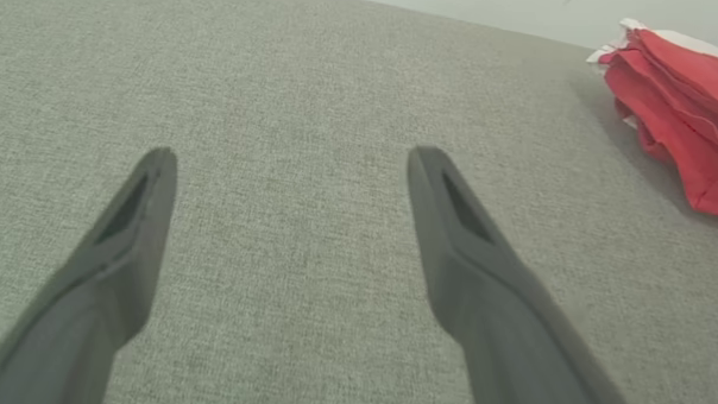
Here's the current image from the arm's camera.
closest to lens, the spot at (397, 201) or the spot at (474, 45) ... spot at (397, 201)
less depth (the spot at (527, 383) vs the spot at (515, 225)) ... spot at (527, 383)
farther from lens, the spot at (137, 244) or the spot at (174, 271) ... spot at (174, 271)
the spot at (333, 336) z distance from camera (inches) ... 9
